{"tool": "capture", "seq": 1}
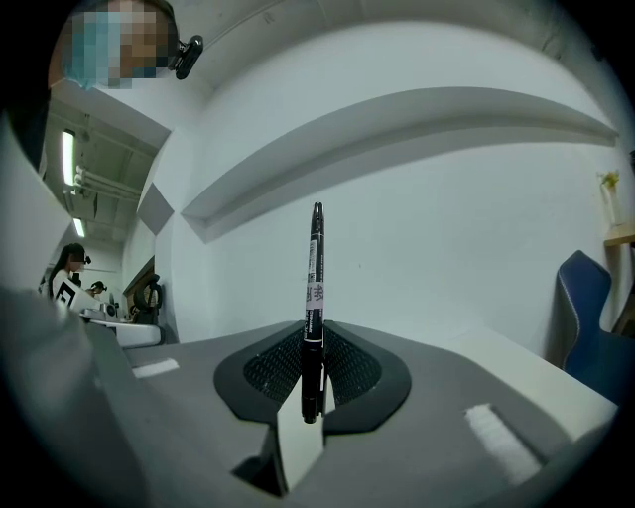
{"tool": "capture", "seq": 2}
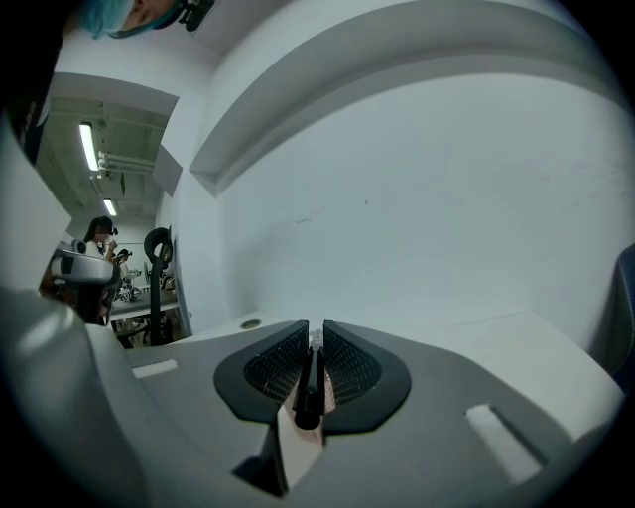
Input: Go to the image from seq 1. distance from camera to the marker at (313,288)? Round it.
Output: 4 inches
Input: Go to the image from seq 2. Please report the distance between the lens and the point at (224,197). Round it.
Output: 26 inches
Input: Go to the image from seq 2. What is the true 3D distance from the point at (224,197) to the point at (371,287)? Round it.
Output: 31 inches
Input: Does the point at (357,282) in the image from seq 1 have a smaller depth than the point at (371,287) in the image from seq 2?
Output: no
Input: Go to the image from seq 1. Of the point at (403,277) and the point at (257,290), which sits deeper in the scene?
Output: the point at (257,290)
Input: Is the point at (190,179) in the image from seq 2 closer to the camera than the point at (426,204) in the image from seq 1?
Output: no
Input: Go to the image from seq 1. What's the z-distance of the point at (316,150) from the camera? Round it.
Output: 20 inches
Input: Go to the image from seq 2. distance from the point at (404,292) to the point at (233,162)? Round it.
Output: 34 inches
